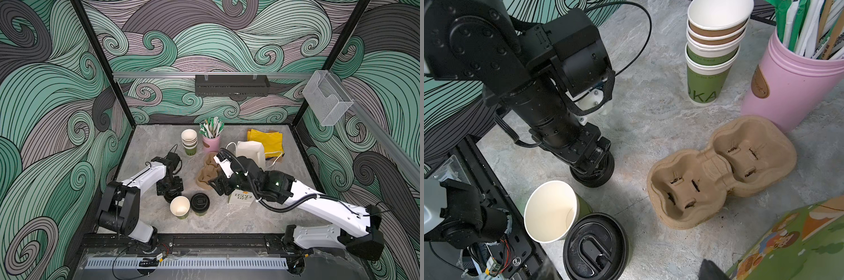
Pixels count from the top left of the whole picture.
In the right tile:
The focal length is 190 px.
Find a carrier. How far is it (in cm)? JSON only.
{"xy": [720, 172], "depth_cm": 28.0}
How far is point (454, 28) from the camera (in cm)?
13.5
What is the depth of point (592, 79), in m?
0.225
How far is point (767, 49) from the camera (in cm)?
27.7
